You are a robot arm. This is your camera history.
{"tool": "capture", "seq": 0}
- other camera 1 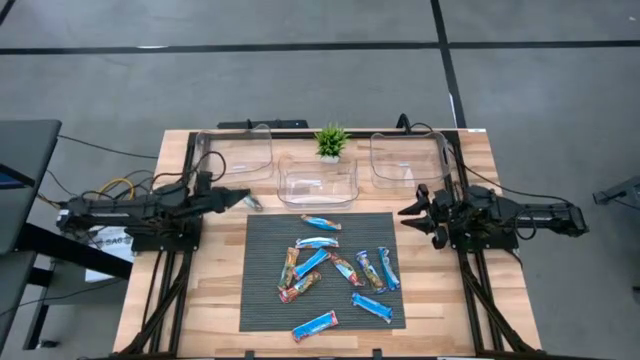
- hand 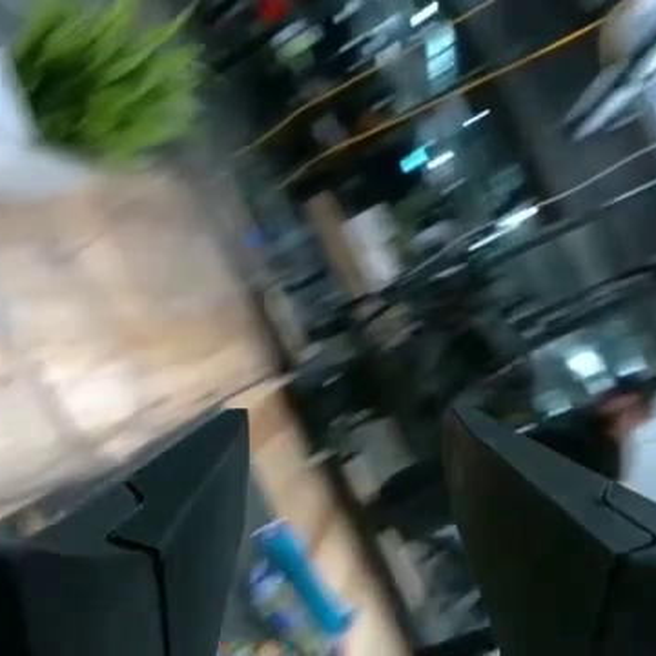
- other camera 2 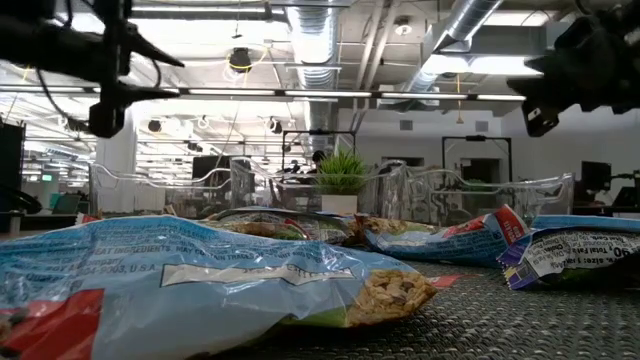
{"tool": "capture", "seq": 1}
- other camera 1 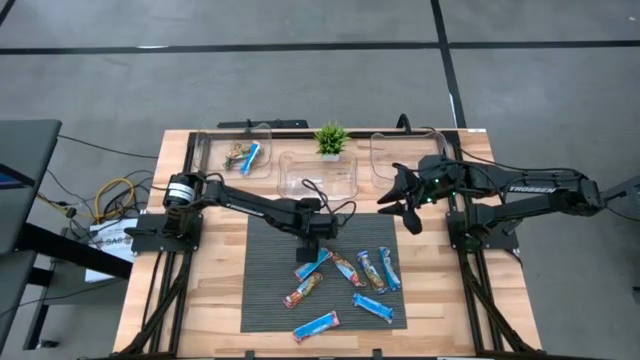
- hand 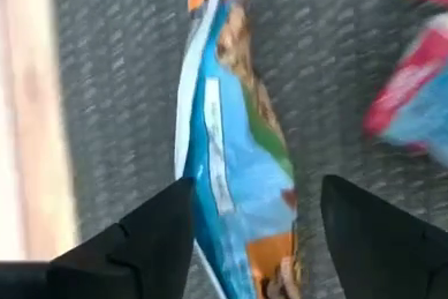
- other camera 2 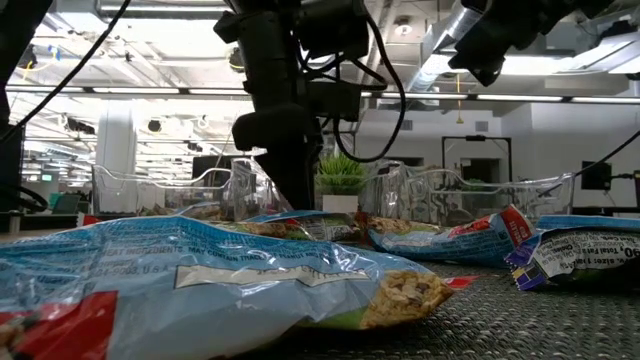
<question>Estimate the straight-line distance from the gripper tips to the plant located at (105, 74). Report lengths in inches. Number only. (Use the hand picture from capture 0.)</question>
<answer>12.5</answer>
